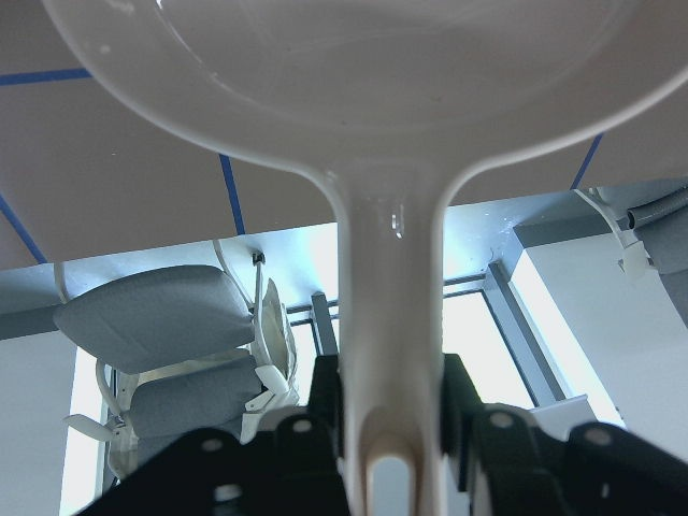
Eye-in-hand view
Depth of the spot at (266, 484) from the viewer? 9.8cm
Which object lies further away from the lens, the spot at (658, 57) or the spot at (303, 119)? the spot at (303, 119)
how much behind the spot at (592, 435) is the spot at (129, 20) 6.6cm
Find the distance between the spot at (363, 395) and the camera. 14.5cm
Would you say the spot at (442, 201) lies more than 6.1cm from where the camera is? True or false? true
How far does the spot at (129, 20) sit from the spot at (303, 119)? 6.7cm
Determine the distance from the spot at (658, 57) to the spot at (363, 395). 13.6cm
